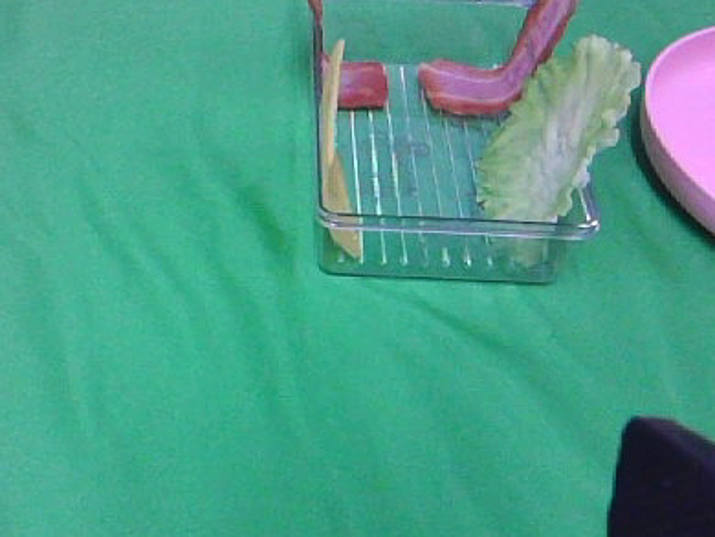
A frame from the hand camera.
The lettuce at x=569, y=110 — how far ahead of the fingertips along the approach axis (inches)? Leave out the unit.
13.7
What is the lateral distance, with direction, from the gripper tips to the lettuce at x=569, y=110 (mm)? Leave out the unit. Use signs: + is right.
+168
